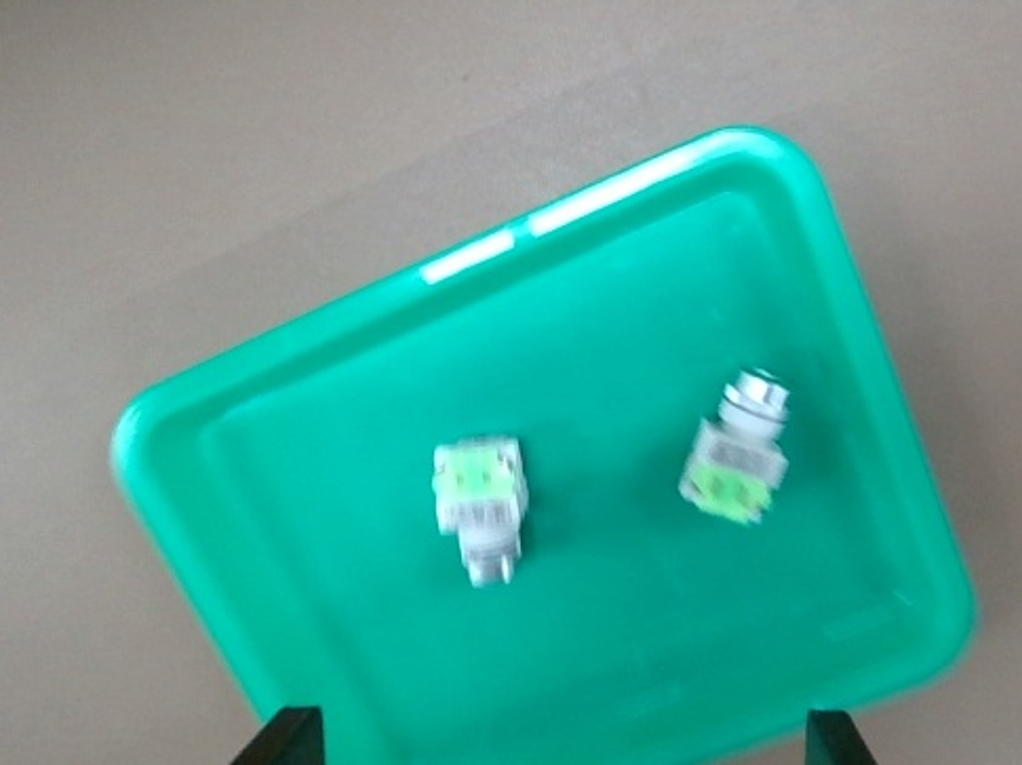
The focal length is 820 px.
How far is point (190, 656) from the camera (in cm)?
42.8
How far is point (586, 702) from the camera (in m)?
0.425
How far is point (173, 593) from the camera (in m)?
0.419
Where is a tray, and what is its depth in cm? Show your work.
Location: (173, 475)
Opposite edges: (227, 667), (895, 373)
Apparent size = √((895 − 227)² + (667 − 373)²) = 730 px
Real size ≈ 33.1 cm
Distance = focal length × real size ÷ apparent size = 820 × 33.1 ÷ 730 = 37.2 cm
